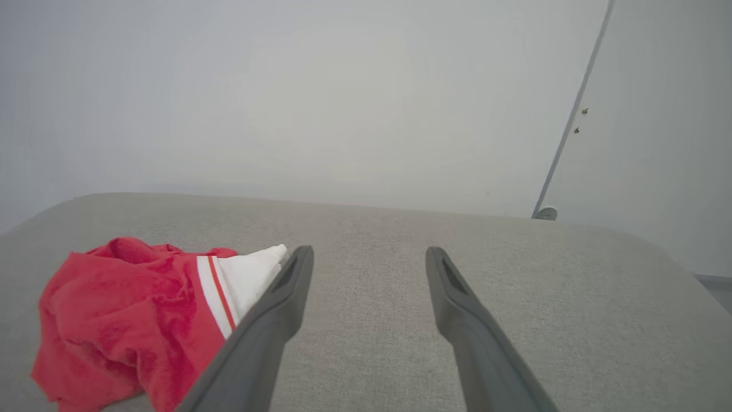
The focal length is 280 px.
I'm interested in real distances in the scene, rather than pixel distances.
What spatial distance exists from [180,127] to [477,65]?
60.8cm

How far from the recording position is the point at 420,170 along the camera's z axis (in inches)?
23.08

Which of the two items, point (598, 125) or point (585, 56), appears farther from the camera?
point (598, 125)

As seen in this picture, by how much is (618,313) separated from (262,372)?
36.4 centimetres

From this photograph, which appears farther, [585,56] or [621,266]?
[585,56]

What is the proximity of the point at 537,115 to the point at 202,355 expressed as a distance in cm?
58.2

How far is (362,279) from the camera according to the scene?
32.3 cm

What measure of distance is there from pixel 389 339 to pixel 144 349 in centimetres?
18.9

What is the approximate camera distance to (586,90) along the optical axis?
0.52 metres

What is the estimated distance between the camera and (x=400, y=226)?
0.41 metres

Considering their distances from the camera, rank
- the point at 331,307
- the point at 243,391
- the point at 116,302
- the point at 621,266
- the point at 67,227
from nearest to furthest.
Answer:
the point at 243,391
the point at 116,302
the point at 331,307
the point at 621,266
the point at 67,227

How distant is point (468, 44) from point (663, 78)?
0.37 meters

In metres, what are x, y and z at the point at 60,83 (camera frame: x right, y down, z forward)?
(-0.683, -0.270, 0.594)

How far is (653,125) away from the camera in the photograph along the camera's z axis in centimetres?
52.8

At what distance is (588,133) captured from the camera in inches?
22.06

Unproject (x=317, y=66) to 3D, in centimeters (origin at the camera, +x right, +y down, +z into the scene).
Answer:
(-8.8, -24.6, 50.5)

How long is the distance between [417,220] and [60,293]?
38.4cm

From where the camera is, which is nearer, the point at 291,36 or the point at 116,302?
the point at 116,302

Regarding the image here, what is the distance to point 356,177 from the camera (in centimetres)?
61.5

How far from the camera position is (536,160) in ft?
1.78

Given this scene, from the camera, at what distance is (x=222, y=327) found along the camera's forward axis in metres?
0.22

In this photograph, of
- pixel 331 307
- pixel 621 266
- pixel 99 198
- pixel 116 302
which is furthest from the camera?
pixel 99 198

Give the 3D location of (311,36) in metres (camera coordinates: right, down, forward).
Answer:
(-0.093, -0.287, 0.479)
